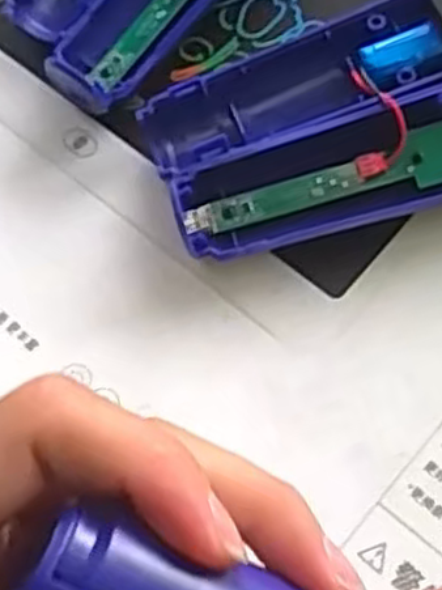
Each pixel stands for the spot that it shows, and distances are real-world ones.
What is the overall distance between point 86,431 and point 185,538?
0.082 feet

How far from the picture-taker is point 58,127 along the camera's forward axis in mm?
330

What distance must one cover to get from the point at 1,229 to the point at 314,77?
116 mm

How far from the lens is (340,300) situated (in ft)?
0.95

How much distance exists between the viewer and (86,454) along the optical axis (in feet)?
0.54

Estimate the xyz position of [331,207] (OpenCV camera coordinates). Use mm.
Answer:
(35, -28, 294)

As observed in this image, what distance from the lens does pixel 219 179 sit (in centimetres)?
29.6

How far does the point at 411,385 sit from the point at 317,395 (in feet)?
0.09

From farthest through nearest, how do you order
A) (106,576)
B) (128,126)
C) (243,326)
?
1. (128,126)
2. (243,326)
3. (106,576)

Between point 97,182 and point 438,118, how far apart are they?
0.12 meters

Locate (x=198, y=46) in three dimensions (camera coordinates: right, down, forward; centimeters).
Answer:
(-0.8, -8.9, 33.7)

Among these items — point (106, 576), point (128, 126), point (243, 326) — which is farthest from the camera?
point (128, 126)

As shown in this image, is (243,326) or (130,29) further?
(130,29)

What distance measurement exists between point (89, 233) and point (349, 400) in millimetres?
103

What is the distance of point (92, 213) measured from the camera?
0.32m

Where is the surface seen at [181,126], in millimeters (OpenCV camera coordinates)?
(-13, -56, 314)

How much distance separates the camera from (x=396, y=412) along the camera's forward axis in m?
0.27

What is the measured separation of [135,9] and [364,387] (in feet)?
0.52

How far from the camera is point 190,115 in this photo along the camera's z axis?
0.31 meters

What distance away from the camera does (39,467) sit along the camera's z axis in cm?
16.4

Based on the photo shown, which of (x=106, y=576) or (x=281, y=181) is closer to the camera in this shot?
(x=106, y=576)

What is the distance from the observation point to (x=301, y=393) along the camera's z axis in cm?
27.9
